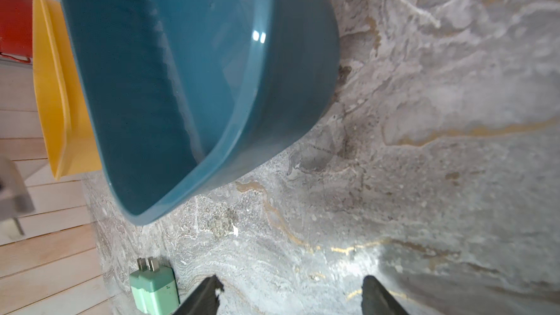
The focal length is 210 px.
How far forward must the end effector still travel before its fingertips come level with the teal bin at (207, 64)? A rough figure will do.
Something like 12 cm.
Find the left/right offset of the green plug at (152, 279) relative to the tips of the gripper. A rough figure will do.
I'd say 16 cm left.
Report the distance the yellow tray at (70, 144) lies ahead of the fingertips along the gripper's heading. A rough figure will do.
15 cm or so.
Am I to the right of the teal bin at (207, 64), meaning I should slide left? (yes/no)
yes
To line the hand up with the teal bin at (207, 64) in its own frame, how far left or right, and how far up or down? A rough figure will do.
Move the gripper 7 cm left and 8 cm up.
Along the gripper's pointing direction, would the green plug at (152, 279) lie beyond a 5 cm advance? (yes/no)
yes
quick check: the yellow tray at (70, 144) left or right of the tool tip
The yellow tray at (70, 144)? left.
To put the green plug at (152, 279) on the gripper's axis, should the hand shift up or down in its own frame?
Go down.
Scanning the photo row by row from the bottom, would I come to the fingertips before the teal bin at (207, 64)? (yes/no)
Yes.
